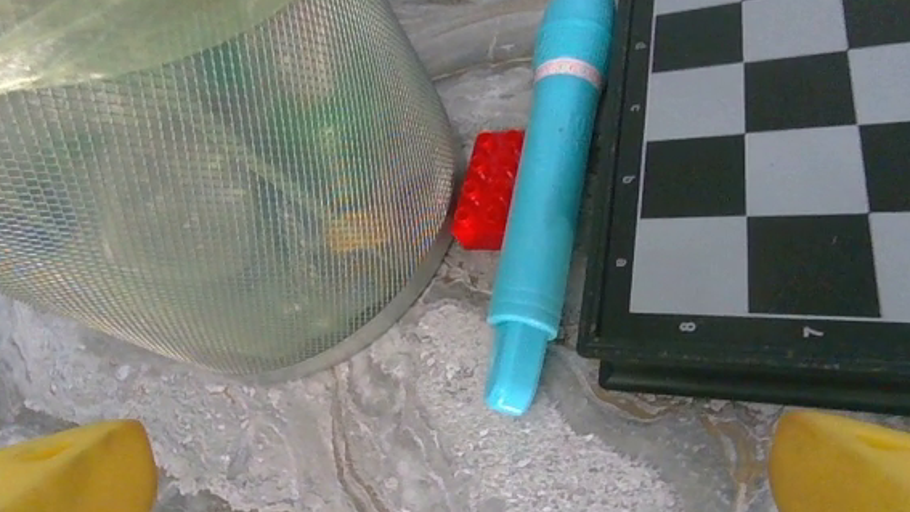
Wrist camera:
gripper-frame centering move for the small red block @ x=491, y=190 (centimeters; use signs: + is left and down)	(-2, 6)
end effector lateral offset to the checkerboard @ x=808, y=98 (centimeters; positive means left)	-14
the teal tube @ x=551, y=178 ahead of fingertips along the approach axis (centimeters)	20
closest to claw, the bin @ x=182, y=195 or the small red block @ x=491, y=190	bin
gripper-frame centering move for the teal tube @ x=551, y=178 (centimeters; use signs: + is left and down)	(-4, 4)
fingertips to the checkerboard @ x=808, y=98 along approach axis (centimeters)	18
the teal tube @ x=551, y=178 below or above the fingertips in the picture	above
